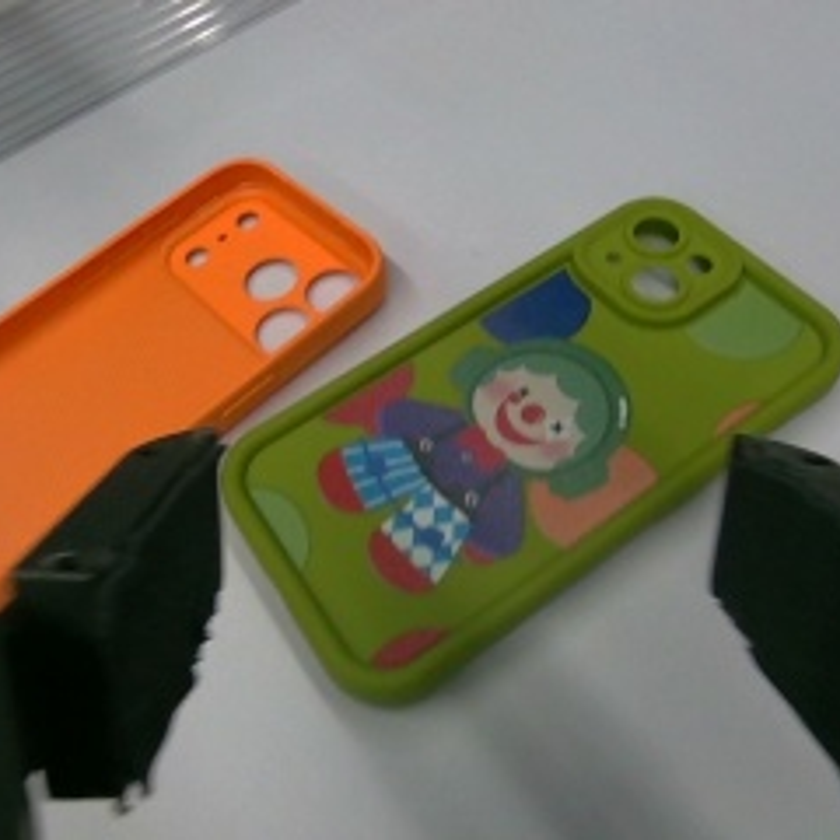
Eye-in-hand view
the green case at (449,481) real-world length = 147 mm.
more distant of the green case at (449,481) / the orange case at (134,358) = The orange case.
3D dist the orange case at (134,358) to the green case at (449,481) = 103 mm.
